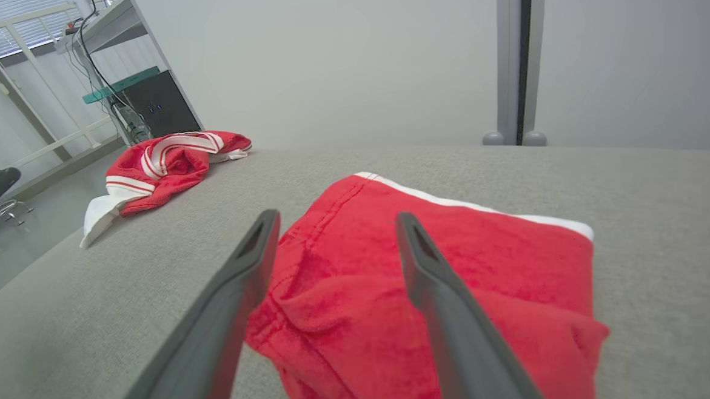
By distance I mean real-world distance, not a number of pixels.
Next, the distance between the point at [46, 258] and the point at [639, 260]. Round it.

About 66 centimeters apart.

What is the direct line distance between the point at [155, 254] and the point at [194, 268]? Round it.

Roughly 8 centimeters in a straight line.

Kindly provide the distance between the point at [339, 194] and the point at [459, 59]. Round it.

47 centimeters

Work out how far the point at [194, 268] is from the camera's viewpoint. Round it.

27 centimeters.

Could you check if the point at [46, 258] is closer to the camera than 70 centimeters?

yes

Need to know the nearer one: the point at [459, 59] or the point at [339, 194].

It's the point at [339, 194].

